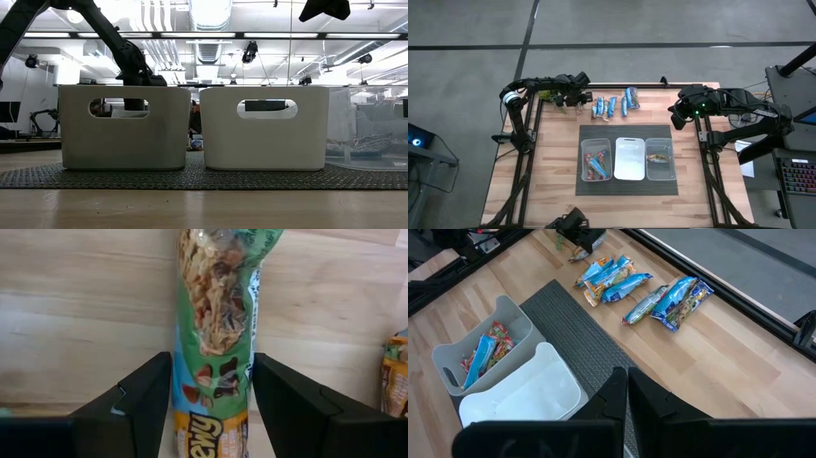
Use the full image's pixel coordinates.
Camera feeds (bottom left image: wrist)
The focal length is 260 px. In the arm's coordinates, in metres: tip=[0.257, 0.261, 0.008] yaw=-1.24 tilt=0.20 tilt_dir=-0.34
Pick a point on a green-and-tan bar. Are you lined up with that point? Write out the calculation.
Green-and-tan bar: pixel (221, 316)
Going straight down, the gripper lands at: (211, 363)
Offset right in the image ~ -0.003 m
Offset up in the image ~ 0.025 m
Image right, in the arm's axes = (cos(yaw), sin(yaw)) = (cos(-1.24), sin(-1.24)) = (0.325, -0.946)
Image up, in the arm's axes = (-sin(yaw), cos(yaw)) = (0.946, 0.325)
Move = offset right * image right + offset up * image up = -0.003 * (0.325, -0.946) + 0.025 * (0.946, 0.325) = (0.023, 0.011) m
New position = tip + move = (0.257, 0.261) + (0.023, 0.011) = (0.280, 0.272) m
Distance to move = sqrt(0.023**2 + 0.011**2) = 0.025 m
Lined up (within 0.02 m)? 0.025 >= 0.02, so no
